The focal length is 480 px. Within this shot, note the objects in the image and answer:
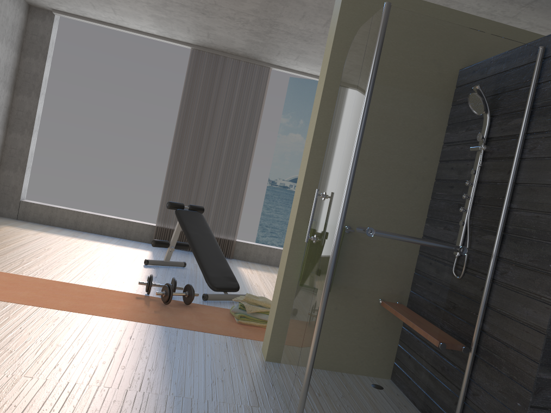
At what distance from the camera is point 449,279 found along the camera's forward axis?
7.82 feet

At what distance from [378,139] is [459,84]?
0.48 meters

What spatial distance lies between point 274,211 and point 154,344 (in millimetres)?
34813

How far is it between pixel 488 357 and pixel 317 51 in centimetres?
417

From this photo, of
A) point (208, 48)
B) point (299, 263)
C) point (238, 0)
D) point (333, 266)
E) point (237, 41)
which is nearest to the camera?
point (333, 266)

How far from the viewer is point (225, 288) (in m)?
4.45

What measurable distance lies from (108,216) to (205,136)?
172cm

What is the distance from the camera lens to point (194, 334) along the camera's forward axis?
338 cm

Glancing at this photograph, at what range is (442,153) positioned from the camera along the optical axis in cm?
233

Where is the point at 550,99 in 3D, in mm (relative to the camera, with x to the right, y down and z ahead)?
(1300, -506, 2275)

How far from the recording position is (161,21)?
5.70 metres

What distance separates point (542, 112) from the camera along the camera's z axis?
7.59ft

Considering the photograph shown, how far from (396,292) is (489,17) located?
2.60m

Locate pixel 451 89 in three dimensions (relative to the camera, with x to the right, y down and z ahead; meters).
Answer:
(0.84, -0.56, 2.31)

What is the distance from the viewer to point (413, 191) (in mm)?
2319

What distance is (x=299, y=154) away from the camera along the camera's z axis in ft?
122

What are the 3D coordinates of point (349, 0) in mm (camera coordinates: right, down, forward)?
(471, -1311, 3059)

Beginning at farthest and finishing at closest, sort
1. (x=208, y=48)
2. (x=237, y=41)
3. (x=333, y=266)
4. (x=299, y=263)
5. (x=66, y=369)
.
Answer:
(x=208, y=48), (x=237, y=41), (x=299, y=263), (x=66, y=369), (x=333, y=266)

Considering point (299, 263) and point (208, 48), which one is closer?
point (299, 263)

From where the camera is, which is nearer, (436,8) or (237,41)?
(436,8)

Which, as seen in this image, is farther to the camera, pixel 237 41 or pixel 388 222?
pixel 237 41

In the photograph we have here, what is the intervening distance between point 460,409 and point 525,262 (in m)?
0.83

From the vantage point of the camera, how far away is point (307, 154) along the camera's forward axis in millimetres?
3147
